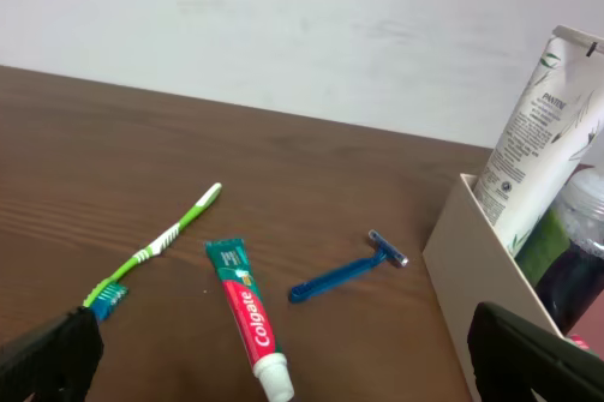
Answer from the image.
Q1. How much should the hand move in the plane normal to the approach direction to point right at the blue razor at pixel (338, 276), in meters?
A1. right: 0.053 meters, then down: 0.138 meters

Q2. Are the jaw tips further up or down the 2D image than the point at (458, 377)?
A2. up

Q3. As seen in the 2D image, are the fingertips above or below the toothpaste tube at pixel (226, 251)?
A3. below

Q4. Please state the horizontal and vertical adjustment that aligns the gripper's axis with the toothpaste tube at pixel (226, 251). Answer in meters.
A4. left: 0.040 meters, then down: 0.118 meters

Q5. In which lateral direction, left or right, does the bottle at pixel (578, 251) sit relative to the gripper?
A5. right

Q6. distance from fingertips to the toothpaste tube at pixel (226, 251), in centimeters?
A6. 23.2 centimeters

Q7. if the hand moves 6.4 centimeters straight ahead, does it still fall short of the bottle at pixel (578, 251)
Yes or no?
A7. yes

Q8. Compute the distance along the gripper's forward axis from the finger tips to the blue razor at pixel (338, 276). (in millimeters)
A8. 188 millimeters

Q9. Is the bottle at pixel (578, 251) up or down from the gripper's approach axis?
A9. down

